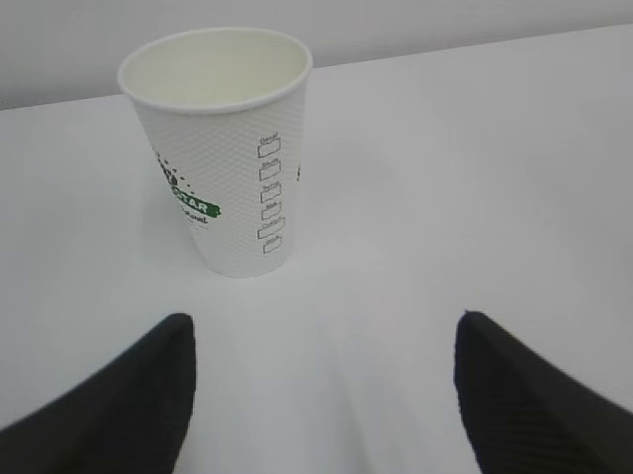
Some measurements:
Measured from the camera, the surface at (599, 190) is 33 cm away.
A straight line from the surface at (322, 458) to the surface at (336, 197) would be 17 cm long.
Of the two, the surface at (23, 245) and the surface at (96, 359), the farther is the surface at (23, 245).
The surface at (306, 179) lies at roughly 35 cm from the camera.
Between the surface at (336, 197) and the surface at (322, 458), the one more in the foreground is the surface at (322, 458).
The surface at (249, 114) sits 20 cm from the camera.
